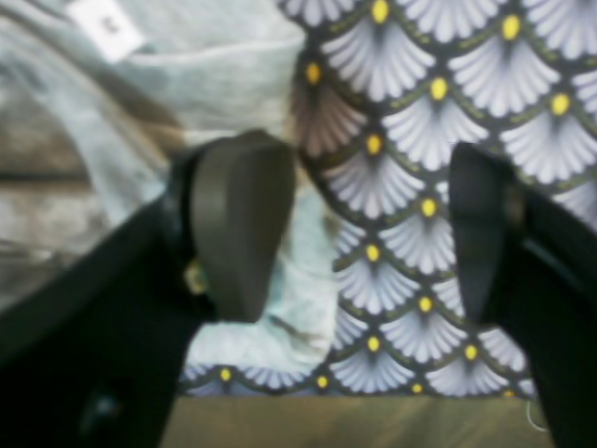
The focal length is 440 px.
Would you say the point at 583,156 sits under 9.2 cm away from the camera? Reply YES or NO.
NO

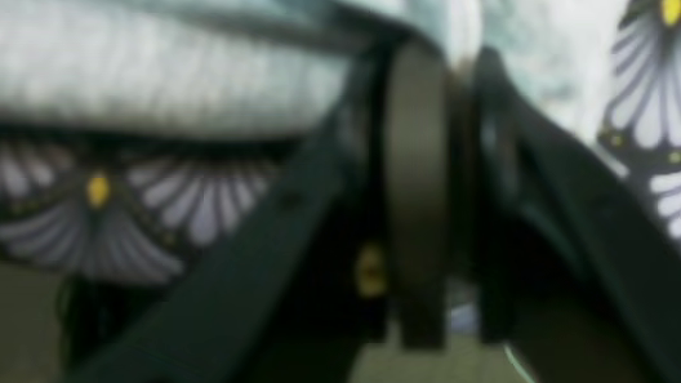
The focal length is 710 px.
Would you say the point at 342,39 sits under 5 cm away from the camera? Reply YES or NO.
NO

